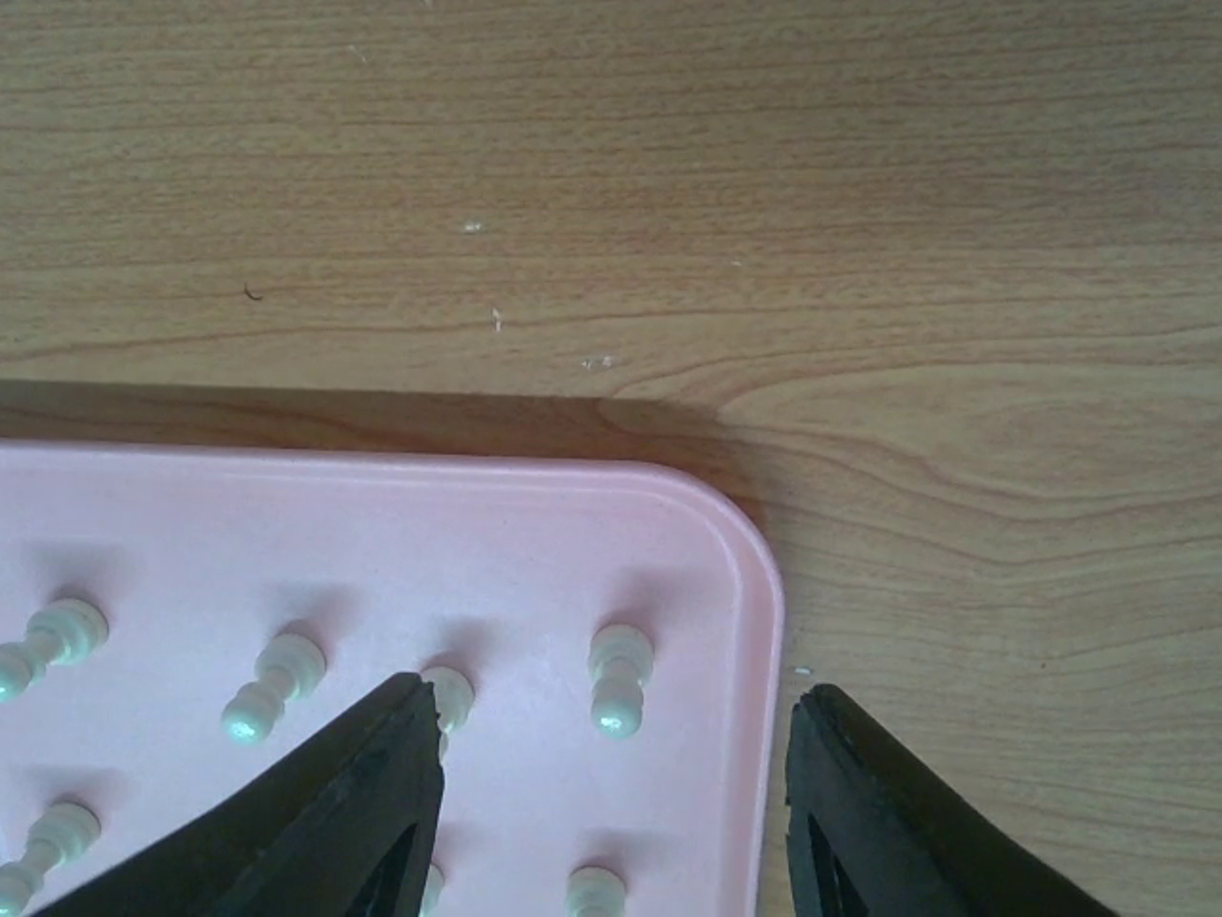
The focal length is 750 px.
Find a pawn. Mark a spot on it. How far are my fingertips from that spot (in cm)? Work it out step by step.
Where the fingertips would meet: pixel (620, 722), depth ≈ 9.5 cm
Pawn: pixel (291, 667), depth ≈ 17.7 cm
Forward = object depth - fingertip depth = 17.7 - 9.5 = 8.2 cm
Right of the fingertips ≈ -7.7 cm
Down from the fingertips ≈ 1.6 cm
Distance = √(forward² + right² + down²) = √(8.2² + (-7.7)² + 1.6²) = 11.4 cm
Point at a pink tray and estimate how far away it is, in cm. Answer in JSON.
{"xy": [478, 564], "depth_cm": 17.5}
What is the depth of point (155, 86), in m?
0.151
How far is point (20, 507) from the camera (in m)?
0.179
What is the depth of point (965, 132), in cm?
14.3
